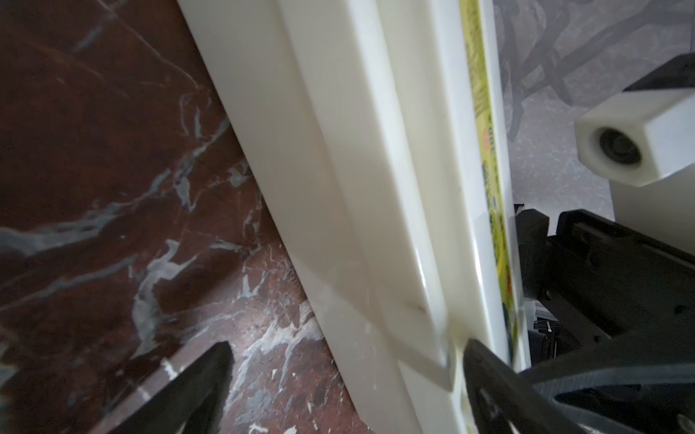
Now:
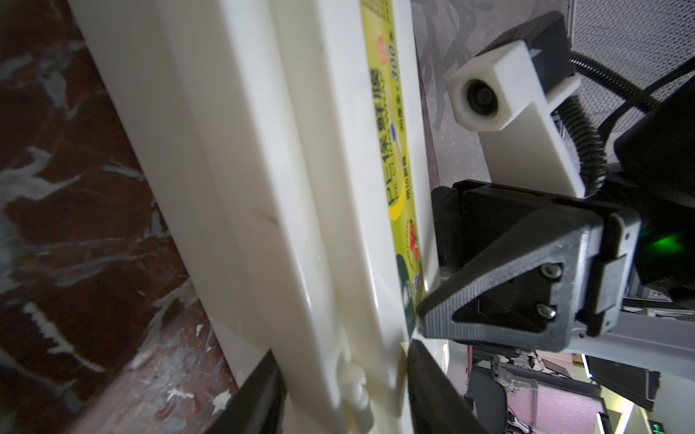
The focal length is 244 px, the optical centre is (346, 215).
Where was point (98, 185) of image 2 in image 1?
[207, 261]
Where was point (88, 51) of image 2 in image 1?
[203, 154]
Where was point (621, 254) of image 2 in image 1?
out of view
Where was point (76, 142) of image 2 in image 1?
[194, 229]
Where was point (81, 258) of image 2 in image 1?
[195, 320]
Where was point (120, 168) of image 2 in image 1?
[222, 244]
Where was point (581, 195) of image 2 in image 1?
out of view
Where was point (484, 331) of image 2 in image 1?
moved
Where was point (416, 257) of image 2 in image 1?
moved
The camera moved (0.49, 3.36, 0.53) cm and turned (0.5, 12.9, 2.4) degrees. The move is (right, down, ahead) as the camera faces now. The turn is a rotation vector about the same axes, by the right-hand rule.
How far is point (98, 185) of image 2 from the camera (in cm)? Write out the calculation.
In image 1: (207, 261)
Lens distortion: small
Corrected for the turn = (207, 261) rotated by (-0.5, -12.9, -2.4) degrees = (124, 280)
Disparity in y = 280 - 185 = 95 px
Pixels from centre = 280 - 215 = 65 px
Depth = (focal length * move down - pixels from centre * move ahead) / disparity = (244 * 3.36 - 65 * 0.53) / 95 = (819.84 - 34.45) / 95 = 785.39 / 95 = 8.3 cm
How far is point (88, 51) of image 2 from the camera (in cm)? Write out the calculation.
In image 1: (203, 154)
Lens distortion: small, but non-square pixels can throw off triangulation
Depth ~ 8.7 cm
